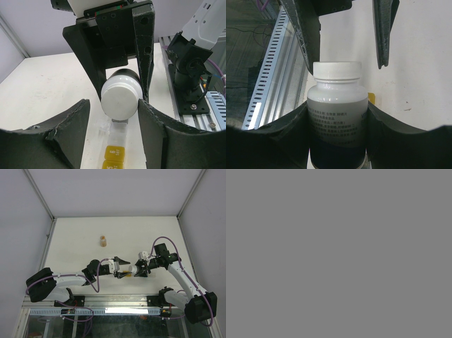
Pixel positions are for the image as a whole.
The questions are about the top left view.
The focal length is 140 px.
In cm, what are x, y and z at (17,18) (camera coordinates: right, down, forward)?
(-44.6, -31.5, 63.5)

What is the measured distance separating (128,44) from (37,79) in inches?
20.32

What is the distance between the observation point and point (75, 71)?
560mm

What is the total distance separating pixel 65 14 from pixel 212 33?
1.834ft

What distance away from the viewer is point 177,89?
1.260 feet

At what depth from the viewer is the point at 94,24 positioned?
0.16 meters

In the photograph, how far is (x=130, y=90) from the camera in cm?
13.9

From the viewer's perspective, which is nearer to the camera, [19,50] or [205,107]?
[205,107]

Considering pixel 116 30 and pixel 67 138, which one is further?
pixel 116 30

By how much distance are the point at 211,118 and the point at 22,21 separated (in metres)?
0.82

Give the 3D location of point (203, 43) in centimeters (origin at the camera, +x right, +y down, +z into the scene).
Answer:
(18.2, -8.5, 27.6)

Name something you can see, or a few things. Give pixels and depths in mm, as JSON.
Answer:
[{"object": "white screw cap", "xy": [119, 96], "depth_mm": 142}]

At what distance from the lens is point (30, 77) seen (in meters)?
0.60

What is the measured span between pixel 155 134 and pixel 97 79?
4.43 inches

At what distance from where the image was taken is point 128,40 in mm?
175

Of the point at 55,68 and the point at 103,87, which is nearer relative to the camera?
the point at 103,87

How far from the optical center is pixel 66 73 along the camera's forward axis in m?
0.56

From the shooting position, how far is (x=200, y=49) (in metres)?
0.28
